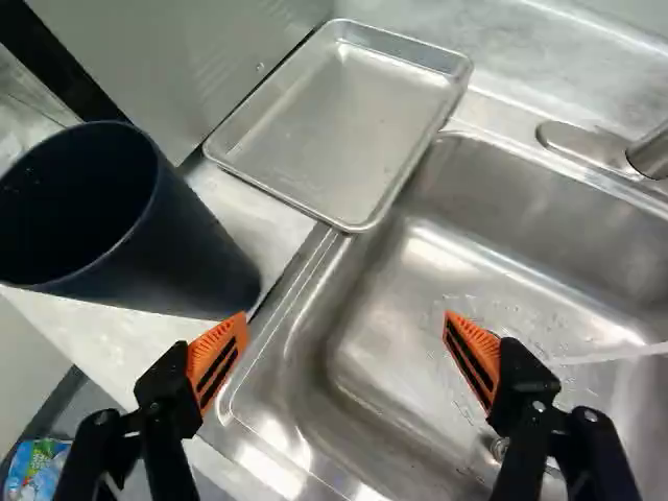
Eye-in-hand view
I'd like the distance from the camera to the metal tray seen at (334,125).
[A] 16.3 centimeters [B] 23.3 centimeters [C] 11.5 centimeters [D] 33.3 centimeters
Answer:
[D] 33.3 centimeters
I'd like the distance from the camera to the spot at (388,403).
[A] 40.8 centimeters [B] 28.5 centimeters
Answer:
[A] 40.8 centimeters
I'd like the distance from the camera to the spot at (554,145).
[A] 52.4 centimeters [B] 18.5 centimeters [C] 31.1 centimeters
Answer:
[C] 31.1 centimeters
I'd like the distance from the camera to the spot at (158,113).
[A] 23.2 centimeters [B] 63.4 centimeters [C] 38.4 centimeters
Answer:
[A] 23.2 centimeters
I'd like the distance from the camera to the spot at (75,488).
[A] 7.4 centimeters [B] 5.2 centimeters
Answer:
[A] 7.4 centimeters
